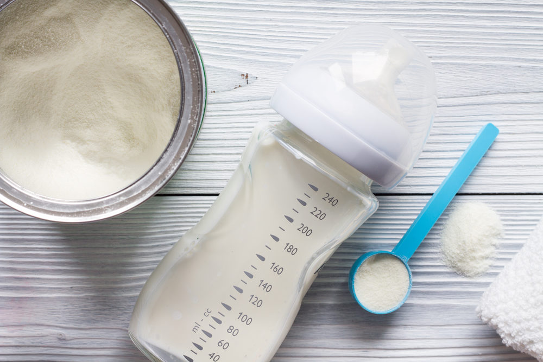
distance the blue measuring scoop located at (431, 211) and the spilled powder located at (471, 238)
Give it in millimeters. The straight-line distance between the blue measuring scoop located at (431, 211) and the spilled powder located at (471, 238) is 25 millimetres.
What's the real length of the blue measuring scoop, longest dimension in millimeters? The longest measurement of the blue measuring scoop is around 114 millimetres.
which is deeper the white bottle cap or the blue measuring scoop In terms of distance to the camera, between the white bottle cap and the blue measuring scoop the larger belongs to the blue measuring scoop.
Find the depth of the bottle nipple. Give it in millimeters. The range from the camera to the bottle nipple is 246 millimetres.
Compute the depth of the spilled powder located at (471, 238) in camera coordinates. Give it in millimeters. Seen from the camera, the spilled powder located at (471, 238) lies at a depth of 291 millimetres.
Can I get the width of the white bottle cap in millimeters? Measured across, the white bottle cap comes to 64 millimetres.
